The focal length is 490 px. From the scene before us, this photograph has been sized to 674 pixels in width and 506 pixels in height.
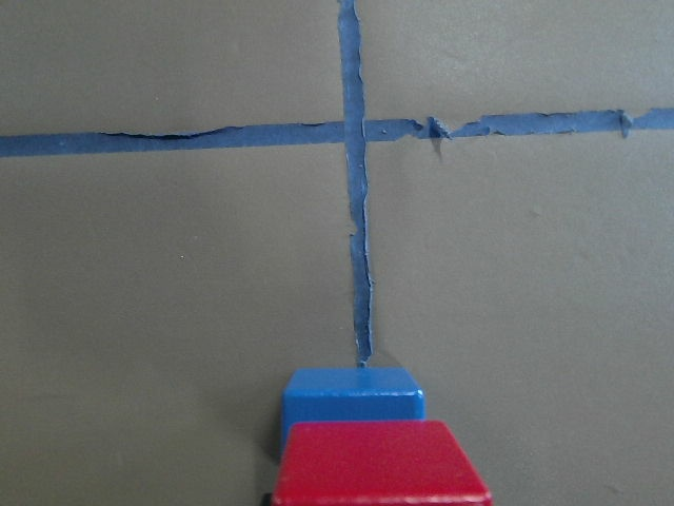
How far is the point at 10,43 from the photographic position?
8.95 inches

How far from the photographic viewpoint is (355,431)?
0.149 metres

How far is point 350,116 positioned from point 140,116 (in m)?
0.097

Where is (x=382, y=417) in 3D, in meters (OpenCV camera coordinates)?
(0.016, 0.056, 0.168)

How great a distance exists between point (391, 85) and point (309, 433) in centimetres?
15.8

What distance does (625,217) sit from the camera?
8.83 inches

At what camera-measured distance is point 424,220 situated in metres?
0.223

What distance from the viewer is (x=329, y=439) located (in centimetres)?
14.4

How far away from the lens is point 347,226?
223 mm

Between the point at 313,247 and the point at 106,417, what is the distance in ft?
0.389

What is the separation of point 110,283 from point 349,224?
111 millimetres

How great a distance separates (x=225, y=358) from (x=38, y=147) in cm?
13.0

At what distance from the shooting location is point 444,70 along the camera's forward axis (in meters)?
0.228

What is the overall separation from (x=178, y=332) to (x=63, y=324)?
52 mm

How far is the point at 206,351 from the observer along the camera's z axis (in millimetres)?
219

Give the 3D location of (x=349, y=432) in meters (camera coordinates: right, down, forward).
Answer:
(0.004, 0.054, 0.148)

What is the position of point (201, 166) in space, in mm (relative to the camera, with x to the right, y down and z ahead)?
(-62, -41, 224)

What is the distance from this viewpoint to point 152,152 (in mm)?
225
